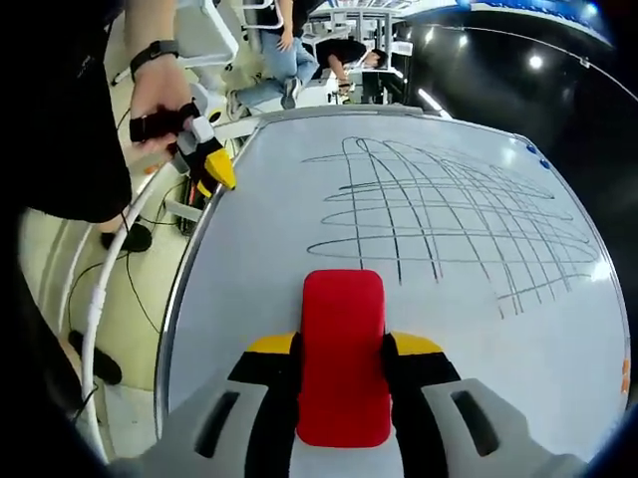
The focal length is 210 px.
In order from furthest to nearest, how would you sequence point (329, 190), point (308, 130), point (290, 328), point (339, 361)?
point (308, 130) → point (329, 190) → point (290, 328) → point (339, 361)

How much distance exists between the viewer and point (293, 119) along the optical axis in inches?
13.35

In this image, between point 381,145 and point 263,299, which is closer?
point 263,299

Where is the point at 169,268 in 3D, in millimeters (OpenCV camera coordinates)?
(-808, 131, 775)

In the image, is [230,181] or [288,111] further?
[288,111]

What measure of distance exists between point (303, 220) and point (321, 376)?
0.131 metres

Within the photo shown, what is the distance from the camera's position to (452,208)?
7.38 inches

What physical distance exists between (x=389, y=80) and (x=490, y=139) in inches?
199.71

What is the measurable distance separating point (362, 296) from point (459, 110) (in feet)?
11.466

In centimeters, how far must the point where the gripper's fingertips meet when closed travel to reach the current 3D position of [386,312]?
2.5

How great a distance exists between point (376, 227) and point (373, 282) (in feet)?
0.213

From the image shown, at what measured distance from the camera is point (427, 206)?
19.0 centimetres

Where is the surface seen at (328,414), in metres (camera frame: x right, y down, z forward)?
(-0.005, 0.098, 0.089)

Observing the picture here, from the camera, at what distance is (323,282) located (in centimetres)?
12.7

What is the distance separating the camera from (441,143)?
0.265 metres

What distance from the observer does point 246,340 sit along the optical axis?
0.128 meters

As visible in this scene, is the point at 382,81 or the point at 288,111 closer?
the point at 288,111

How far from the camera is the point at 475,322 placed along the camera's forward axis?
0.123m

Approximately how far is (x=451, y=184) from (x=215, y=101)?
329 mm

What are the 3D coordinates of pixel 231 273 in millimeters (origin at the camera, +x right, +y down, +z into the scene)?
(-89, 27, 161)

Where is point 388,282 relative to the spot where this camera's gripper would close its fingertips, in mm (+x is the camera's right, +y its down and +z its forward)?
(26, -25, 21)

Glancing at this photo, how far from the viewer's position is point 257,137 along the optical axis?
30.5 cm

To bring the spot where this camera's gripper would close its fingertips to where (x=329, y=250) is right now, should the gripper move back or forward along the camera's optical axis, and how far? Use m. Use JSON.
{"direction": "forward", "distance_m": 0.040}

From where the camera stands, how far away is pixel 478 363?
0.344 feet

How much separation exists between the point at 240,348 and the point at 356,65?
2426 millimetres

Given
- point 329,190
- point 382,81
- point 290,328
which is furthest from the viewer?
point 382,81

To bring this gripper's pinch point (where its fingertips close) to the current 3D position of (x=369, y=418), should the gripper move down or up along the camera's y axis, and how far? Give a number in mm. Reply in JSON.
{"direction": "down", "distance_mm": 44}
